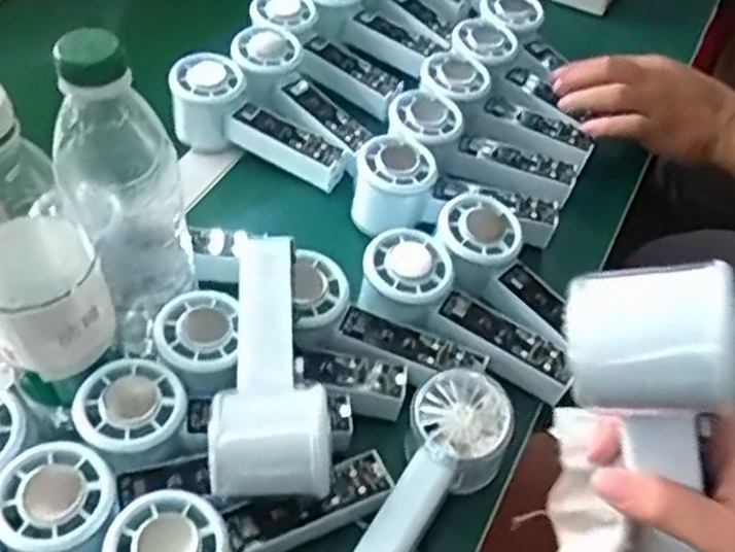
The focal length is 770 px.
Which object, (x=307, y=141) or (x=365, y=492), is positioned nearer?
(x=365, y=492)

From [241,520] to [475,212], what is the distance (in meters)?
0.250

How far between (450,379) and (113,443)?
18.6cm

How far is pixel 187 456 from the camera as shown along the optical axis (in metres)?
0.424

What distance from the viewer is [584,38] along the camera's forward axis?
799mm

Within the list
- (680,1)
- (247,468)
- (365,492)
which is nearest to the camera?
(247,468)

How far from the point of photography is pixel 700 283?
28.9 centimetres

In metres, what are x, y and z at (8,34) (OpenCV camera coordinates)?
(-0.397, -0.267, 0.850)

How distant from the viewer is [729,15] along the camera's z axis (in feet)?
3.331

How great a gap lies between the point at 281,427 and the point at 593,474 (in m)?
0.145

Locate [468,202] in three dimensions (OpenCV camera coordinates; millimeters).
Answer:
(69, -50, 525)

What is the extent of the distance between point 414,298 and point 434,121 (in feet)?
0.565

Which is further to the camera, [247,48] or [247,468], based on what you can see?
[247,48]

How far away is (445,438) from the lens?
426 mm

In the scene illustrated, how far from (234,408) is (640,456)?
19.3 centimetres

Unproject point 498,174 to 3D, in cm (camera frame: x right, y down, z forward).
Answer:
(10.2, -7.9, 59.7)

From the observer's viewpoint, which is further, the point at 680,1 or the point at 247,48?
the point at 680,1

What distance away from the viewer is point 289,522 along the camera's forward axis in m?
0.407

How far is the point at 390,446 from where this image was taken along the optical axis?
0.476m

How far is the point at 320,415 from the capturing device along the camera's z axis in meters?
0.380

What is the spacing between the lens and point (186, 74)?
607 millimetres

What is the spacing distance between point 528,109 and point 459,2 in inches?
6.70

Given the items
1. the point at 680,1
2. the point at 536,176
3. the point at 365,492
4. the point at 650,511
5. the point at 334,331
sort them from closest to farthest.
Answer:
the point at 650,511 → the point at 365,492 → the point at 334,331 → the point at 536,176 → the point at 680,1
